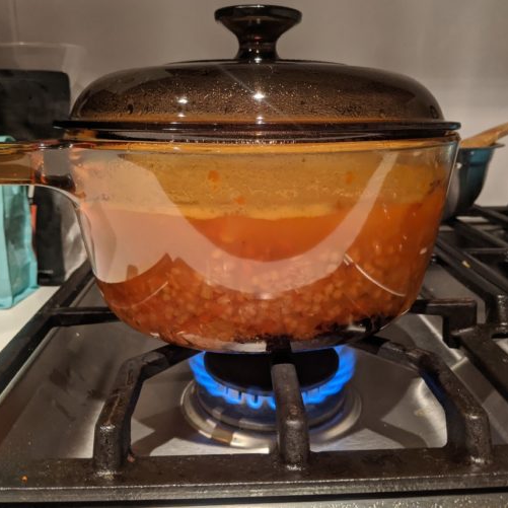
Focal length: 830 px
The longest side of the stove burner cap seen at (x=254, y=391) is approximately 4 inches.
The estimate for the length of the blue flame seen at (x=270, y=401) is 3 inches.
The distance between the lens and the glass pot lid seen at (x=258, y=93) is 16 inches.
